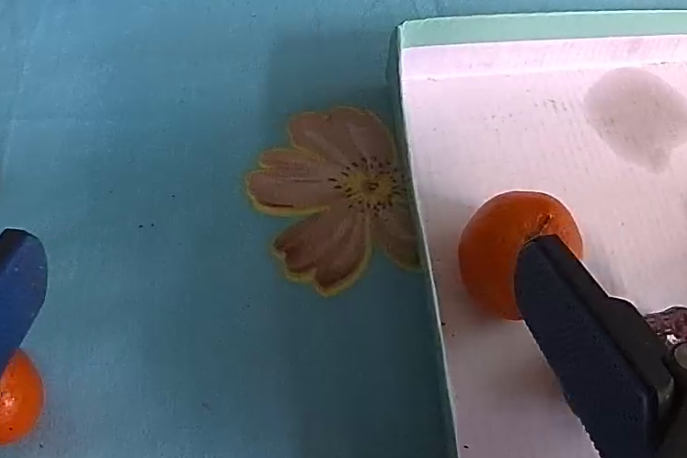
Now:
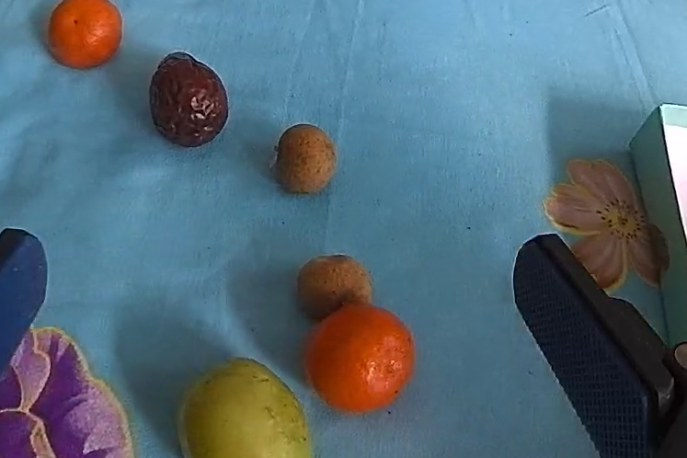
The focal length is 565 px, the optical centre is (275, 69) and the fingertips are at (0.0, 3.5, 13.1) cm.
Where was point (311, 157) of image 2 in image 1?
out of view
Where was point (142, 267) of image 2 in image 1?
out of view
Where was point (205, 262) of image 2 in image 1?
out of view
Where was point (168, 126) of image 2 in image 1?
out of view
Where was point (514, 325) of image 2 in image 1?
[187, 342]
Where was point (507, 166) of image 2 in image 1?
[199, 140]
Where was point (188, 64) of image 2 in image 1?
out of view
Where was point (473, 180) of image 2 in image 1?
[152, 165]
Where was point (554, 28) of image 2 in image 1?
out of view
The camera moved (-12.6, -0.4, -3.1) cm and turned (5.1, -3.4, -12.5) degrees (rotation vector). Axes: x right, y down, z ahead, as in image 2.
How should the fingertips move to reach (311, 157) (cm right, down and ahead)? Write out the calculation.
In image 1: out of view, so can't triangulate
Depth by eye ≈ 20.9 cm
Right of the camera = (x - centre x) * depth / focal length = (311 - 275) * 20.9 / 565 = 1.3 cm
Down from the camera = (y - centre y) * depth / focal length = (157 - 69) * 20.9 / 565 = 3.3 cm
From the fingertips = (right, down, depth) - fingertips = (1.3, 3.3, 20.9) - (0.0, 3.5, 13.1) = (1.3, -0.2, 7.8) cm
Would the fingertips close on that exact spot? no
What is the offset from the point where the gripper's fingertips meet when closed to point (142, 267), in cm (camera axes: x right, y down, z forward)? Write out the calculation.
In image 1: out of view, so can't triangulate
Depth by eye ≈ 19.1 cm
Right of the camera ≈ -4.8 cm
Down from the camera ≈ 7.1 cm
From the fingertips = (right, down, depth) - fingertips = (-4.8, 7.1, 19.1) - (0.0, 3.5, 13.1) = (-4.8, 3.6, 6.0) cm
Would the fingertips close on that exact spot? no
